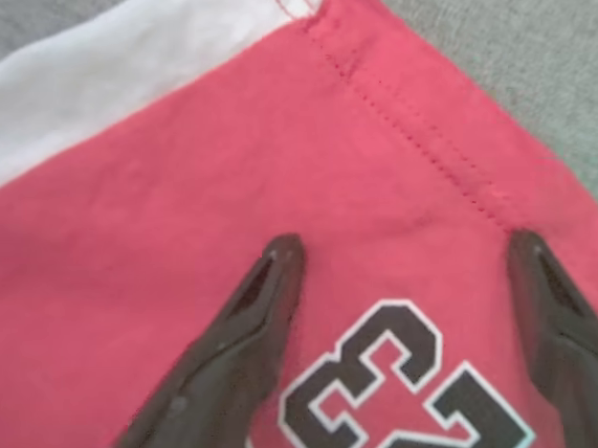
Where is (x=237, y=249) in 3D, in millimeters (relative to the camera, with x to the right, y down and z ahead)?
(-12, 5, 104)

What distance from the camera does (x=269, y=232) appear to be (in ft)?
0.343

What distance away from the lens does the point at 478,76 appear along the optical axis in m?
0.109

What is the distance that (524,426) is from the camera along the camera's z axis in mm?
88

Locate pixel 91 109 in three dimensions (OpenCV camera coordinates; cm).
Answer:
(-4.1, -2.3, 11.3)

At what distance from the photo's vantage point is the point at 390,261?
0.099 m

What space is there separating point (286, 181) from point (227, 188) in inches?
0.46

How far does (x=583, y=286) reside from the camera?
9.2 centimetres

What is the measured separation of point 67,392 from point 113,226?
30mm

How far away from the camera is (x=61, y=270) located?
10.5cm

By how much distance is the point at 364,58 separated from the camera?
0.112 m

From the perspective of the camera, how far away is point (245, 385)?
3.27 inches

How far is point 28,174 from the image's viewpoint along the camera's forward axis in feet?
0.364

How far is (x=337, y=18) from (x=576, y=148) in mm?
60

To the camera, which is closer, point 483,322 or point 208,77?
point 483,322

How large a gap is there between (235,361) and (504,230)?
57mm

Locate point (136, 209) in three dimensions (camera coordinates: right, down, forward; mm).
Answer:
(-31, -3, 108)

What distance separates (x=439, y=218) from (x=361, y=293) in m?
0.022
